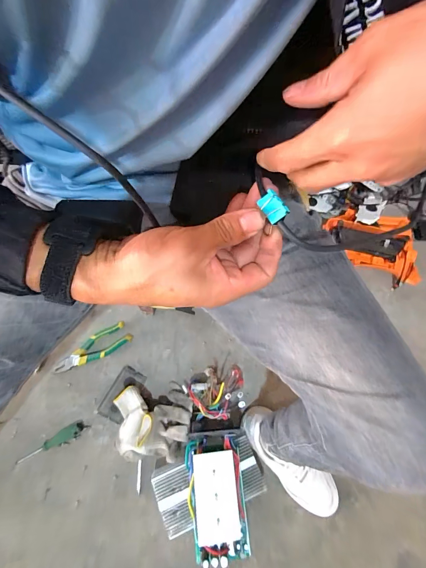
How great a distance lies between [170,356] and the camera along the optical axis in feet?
2.555

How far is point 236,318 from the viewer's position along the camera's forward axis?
368 millimetres

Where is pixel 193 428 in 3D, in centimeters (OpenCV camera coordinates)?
(-4.1, 31.0, 65.5)

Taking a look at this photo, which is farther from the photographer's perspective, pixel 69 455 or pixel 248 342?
pixel 69 455

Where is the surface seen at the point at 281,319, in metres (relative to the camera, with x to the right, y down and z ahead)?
(0.073, 0.038, 0.328)

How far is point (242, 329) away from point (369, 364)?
5.45 inches

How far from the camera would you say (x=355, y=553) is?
64.6 centimetres

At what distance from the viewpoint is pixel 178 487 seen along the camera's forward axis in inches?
24.58

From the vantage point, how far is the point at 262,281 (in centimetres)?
23.7

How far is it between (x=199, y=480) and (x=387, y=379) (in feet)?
1.525

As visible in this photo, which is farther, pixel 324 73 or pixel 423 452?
pixel 423 452

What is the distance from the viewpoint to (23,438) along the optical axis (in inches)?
27.92

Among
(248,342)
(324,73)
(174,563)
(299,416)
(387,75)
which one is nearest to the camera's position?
(387,75)

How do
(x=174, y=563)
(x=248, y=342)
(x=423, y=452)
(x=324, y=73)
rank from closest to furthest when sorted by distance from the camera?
(x=324, y=73) → (x=423, y=452) → (x=248, y=342) → (x=174, y=563)

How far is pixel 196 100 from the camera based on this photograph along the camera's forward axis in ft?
0.651

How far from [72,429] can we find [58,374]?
0.134m

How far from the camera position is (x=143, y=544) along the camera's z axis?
0.649 m

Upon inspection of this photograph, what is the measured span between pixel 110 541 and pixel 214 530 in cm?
25.5

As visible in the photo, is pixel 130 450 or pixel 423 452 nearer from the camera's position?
pixel 423 452

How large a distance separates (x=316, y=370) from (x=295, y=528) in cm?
56.5

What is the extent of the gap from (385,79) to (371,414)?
265 millimetres

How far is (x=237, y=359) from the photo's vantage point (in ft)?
2.559

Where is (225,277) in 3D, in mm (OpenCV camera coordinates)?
(9, -5, 222)
